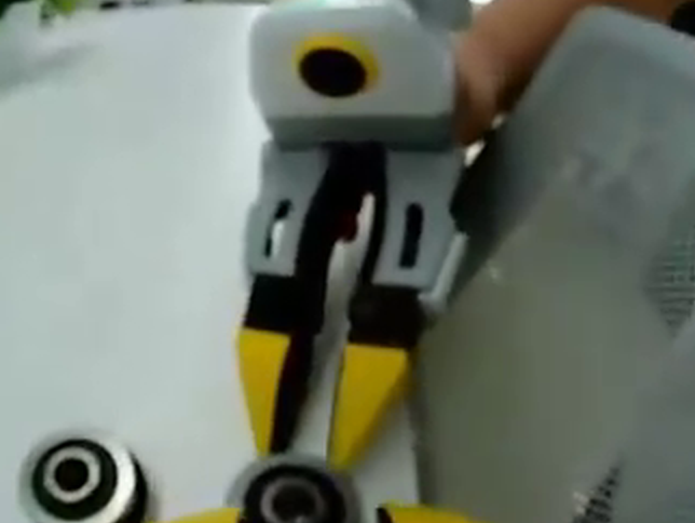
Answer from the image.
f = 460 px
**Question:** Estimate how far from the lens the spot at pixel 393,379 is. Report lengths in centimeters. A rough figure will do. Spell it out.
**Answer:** Fifteen centimetres.

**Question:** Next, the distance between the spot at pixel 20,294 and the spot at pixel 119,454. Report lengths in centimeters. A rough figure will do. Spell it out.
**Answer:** Thirteen centimetres.

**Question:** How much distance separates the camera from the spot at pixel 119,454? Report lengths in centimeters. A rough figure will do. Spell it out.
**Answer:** Thirteen centimetres.

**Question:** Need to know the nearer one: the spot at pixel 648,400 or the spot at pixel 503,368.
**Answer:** The spot at pixel 648,400.

